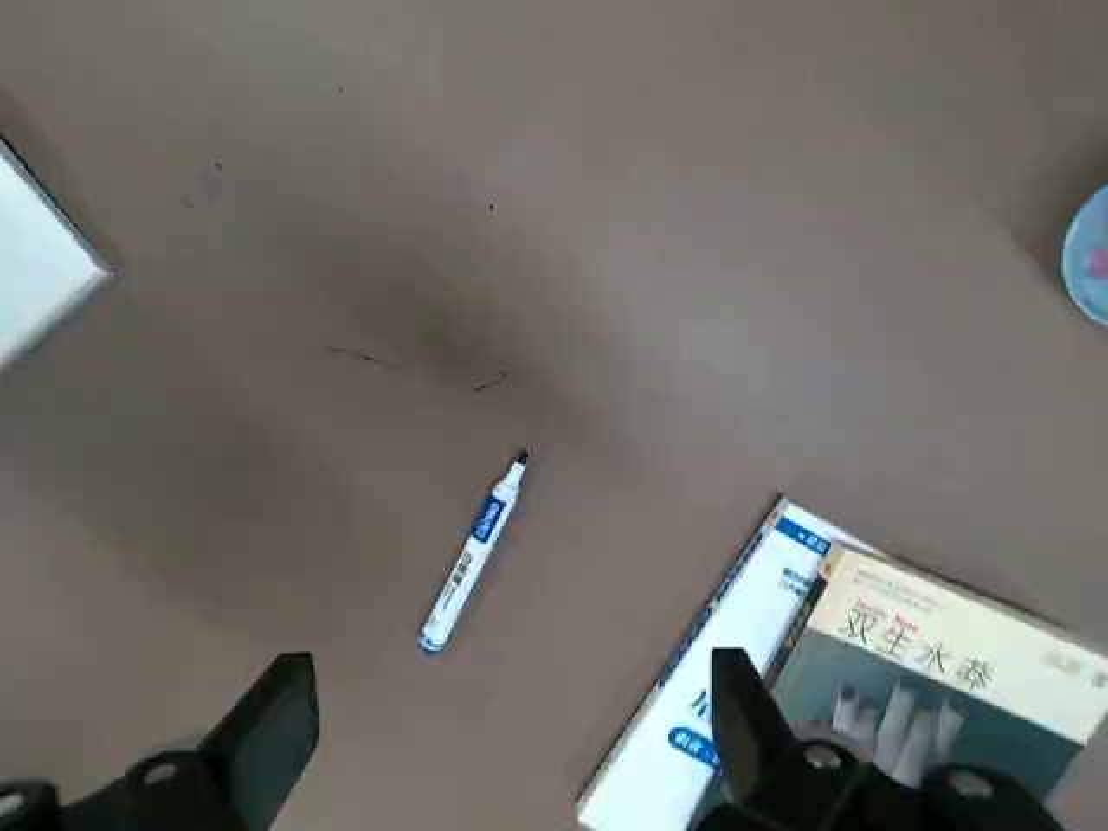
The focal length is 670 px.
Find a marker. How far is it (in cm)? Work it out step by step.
Pixel: (497, 506)
Edges: (426, 652), (525, 450)
Size in pixels = sqrt((525 - 426)**2 + (652 - 450)**2) = 225 px
Real size ~ 13.7 cm
Distance from the camera = focal length * real size / size in pixels = 670 * 13.7 / 225 = 40.8 cm
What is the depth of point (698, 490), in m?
0.387
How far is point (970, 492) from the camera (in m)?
0.377
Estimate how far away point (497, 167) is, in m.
0.364
